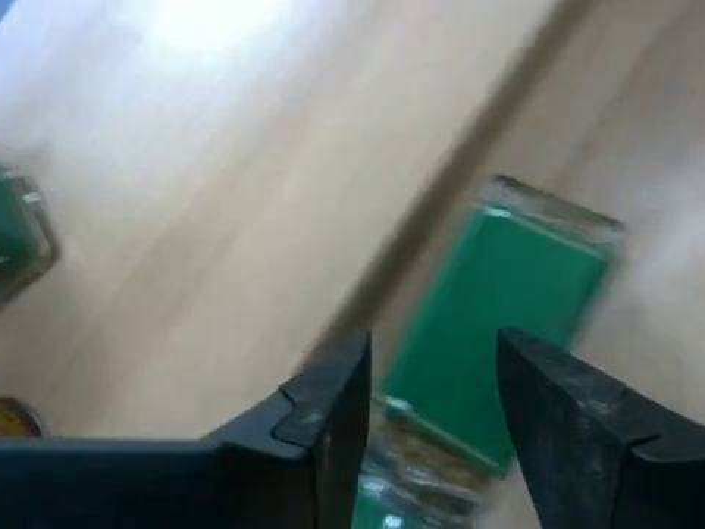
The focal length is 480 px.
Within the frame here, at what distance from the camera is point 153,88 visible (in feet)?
0.58

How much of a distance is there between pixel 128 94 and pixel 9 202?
0.06 metres

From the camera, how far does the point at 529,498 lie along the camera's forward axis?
0.15 m

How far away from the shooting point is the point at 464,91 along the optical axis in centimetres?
13.7

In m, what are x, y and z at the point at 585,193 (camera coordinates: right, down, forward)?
(0.082, -0.025, 0.161)

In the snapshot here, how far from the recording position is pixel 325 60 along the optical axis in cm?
15.5

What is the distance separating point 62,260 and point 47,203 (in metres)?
0.03

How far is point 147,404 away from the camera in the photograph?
14.9cm

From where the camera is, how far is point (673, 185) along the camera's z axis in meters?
0.15

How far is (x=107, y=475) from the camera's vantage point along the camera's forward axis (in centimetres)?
3.6

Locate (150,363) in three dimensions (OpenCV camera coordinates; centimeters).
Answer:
(-6.3, 3.1, 15.2)

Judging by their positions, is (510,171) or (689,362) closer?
(689,362)

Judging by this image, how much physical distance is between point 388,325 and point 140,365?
0.273ft

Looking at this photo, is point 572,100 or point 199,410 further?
point 572,100

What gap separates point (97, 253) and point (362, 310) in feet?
0.31

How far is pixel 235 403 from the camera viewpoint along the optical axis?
0.14 m

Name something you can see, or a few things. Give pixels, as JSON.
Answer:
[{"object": "green-lidded spice jar", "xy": [501, 318]}]
